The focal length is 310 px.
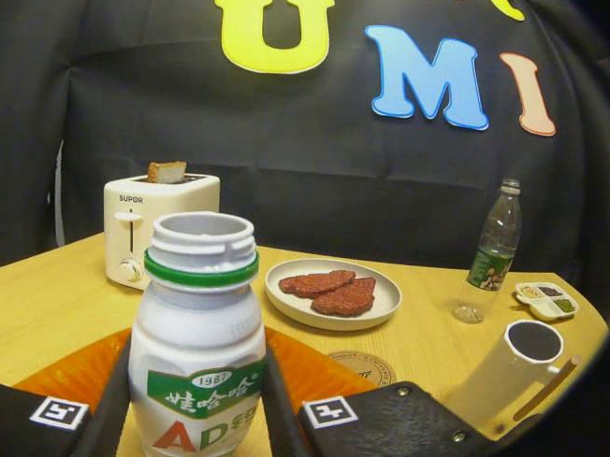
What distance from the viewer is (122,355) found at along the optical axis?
10.0cm

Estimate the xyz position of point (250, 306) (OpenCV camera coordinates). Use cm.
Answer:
(-1.8, 3.2, 10.6)

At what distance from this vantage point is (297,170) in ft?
2.184

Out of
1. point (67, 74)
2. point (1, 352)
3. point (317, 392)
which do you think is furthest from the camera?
point (67, 74)

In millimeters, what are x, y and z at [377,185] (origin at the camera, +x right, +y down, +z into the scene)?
(169, -106, 681)

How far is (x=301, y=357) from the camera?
120 millimetres

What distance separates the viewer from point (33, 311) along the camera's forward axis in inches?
9.54

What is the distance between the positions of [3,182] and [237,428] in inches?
31.12

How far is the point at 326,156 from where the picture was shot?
66.3 centimetres

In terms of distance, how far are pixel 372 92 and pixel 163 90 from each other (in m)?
0.499

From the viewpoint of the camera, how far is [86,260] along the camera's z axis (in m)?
0.424

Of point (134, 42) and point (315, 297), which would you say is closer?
point (315, 297)

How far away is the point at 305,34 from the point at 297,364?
29.70 inches

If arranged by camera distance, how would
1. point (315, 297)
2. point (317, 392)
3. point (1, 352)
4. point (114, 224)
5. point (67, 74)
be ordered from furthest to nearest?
point (67, 74)
point (315, 297)
point (114, 224)
point (1, 352)
point (317, 392)

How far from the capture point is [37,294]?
279mm

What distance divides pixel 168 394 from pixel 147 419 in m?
0.030

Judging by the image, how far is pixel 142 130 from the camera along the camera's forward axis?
62.3cm

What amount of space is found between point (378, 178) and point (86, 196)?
2.429 feet

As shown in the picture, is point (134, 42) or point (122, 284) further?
point (134, 42)

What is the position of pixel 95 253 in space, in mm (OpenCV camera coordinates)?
(-369, 59, 457)

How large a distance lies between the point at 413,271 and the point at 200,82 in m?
0.655

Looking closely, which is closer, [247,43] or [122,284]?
[122,284]

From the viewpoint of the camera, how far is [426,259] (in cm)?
72.4
